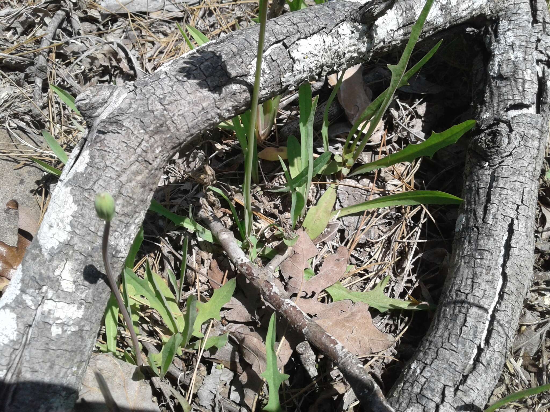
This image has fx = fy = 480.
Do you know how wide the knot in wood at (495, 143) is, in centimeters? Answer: 2.4
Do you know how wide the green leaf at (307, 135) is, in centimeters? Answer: 0.9
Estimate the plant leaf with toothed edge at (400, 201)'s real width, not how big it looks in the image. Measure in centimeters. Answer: 0.9
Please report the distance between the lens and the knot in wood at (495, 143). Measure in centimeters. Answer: 34.3
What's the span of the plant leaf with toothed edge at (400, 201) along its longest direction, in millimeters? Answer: 98
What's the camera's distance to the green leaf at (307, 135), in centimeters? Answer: 35.6
